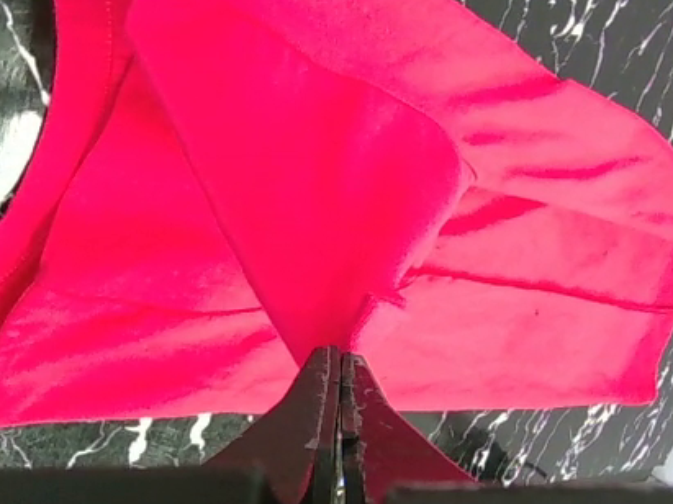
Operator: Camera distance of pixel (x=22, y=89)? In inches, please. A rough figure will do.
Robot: roughly 9 in
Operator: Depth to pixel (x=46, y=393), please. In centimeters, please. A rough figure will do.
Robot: roughly 27 cm
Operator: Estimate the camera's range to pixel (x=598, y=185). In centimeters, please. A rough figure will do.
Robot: roughly 44 cm
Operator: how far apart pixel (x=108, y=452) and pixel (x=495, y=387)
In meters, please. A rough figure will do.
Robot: roughly 0.29 m
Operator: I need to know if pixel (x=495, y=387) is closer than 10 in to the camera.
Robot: no
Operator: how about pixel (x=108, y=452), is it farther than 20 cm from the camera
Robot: yes
